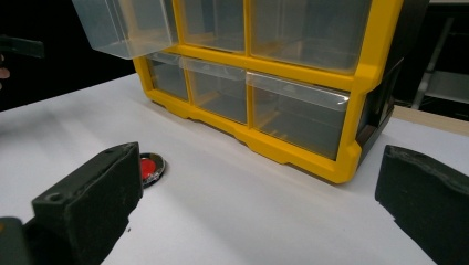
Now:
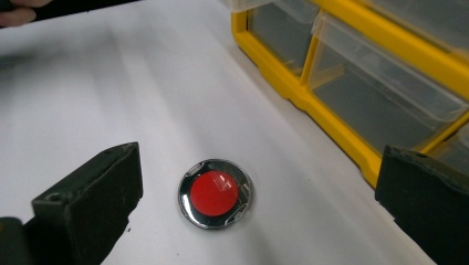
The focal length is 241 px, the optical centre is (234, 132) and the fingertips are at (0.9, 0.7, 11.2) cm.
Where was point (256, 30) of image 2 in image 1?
[160, 87]
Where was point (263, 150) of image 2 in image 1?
[175, 145]
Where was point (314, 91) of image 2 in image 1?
[201, 106]
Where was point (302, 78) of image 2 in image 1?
[190, 101]
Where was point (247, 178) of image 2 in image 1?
[162, 159]
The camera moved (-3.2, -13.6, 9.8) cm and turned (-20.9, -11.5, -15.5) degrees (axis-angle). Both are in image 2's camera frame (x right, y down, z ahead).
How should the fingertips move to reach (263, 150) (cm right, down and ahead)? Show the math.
Match in image 1: (175, 145)
Lens distortion: small
With the camera's turn undone = (175, 145) rotated by (20.9, 11.5, 15.5) degrees = (233, 46)
Disparity in y = 46 - 150 = -104 px
Pixels from centre = 46 - 132 = -86 px
Depth = (focal length * move down - pixels from centre * move ahead) / disparity = (241 * (-13.6) - (-86) * 9.8) / (-104) = (-3277.6 - (-842.8)) / (-104) = -2434.8 / (-104) = 23.4 cm
Right of the camera = (x - centre x) * depth / focal length = (263 - 234) * 23.4 / 241 = 2.8 cm
Down from the camera = (y - centre y) * depth / focal length = (150 - 132) * 23.4 / 241 = 1.7 cm
Offset = (right, down, depth) - fingertips = (2.8, 1.7, 23.4) - (0.9, 0.7, 11.2) = (1.9, 1.0, 12.2) cm
Would closing now pinch that exact spot? no
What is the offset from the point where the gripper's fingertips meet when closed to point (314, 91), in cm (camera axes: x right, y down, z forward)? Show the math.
Match in image 1: (201, 106)
Lens distortion: small
With the camera's turn undone = (201, 106) rotated by (20.9, 11.5, 15.5) degrees = (271, 8)
Disparity in y = 8 - 91 = -83 px
Pixels from centre = 8 - 132 = -124 px
Depth = (focal length * move down - pixels from centre * move ahead) / disparity = (241 * (-13.6) - (-124) * 9.8) / (-83) = (-3277.6 - (-1215.2)) / (-83) = -2062.4 / (-83) = 24.8 cm
Right of the camera = (x - centre x) * depth / focal length = (314 - 234) * 24.8 / 241 = 8.2 cm
Down from the camera = (y - centre y) * depth / focal length = (91 - 132) * 24.8 / 241 = -4.2 cm
Offset = (right, down, depth) - fingertips = (8.2, -4.2, 24.8) - (0.9, 0.7, 11.2) = (7.3, -4.9, 13.6) cm
Would closing now pinch that exact spot? no
